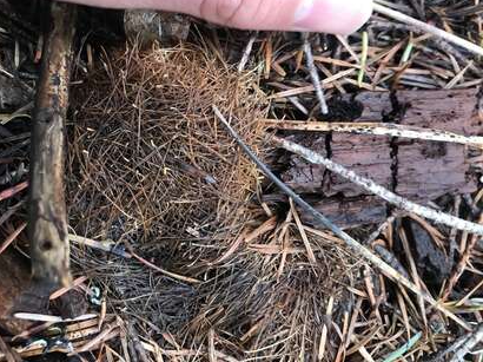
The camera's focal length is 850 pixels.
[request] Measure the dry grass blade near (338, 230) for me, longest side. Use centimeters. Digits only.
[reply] 7.7
